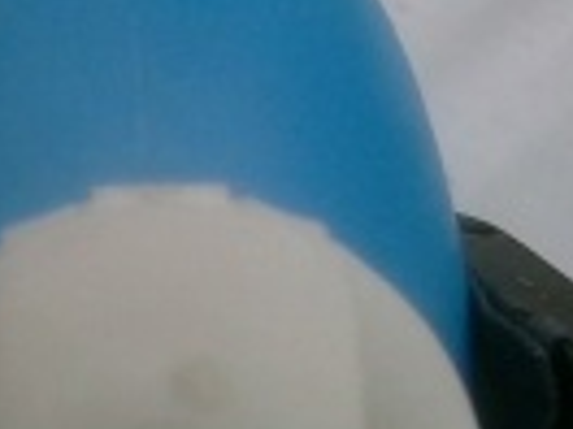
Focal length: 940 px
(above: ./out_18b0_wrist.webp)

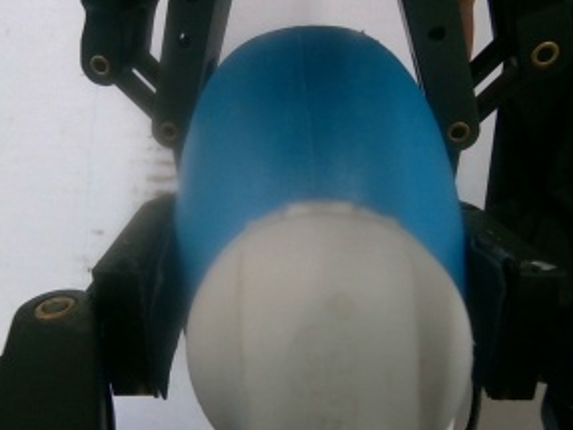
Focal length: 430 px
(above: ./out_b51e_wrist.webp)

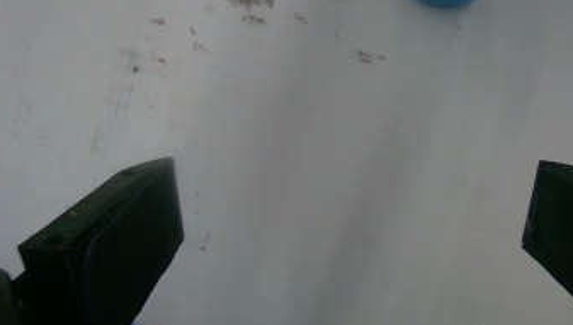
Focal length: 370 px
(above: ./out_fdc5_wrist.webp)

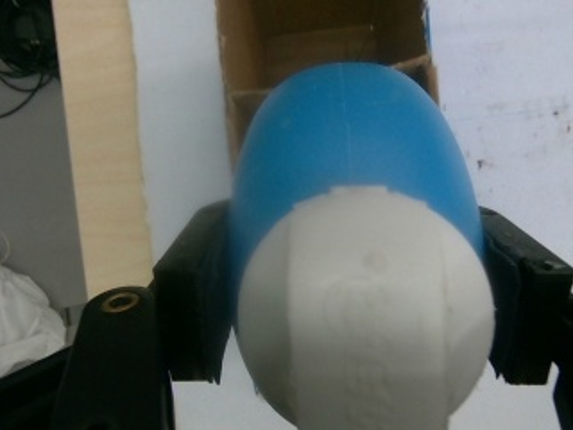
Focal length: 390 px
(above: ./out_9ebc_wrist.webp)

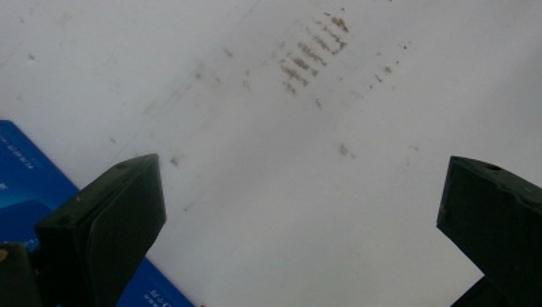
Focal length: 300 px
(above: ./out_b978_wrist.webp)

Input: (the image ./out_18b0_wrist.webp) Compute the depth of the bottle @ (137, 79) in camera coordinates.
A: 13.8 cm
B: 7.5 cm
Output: B
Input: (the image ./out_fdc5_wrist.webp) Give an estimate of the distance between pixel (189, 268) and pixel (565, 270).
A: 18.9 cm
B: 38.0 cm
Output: A
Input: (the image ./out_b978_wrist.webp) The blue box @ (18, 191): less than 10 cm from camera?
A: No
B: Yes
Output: A
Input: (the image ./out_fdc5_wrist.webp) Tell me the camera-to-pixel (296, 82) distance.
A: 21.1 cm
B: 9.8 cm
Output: A
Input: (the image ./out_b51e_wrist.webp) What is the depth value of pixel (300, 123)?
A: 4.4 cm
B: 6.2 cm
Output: B
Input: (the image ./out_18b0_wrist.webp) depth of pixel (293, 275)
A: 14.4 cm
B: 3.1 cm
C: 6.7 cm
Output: C
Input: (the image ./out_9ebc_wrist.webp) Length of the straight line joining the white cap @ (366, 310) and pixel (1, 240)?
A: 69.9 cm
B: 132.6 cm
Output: B
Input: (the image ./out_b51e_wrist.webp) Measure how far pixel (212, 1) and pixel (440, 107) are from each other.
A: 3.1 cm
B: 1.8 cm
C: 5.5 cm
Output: C
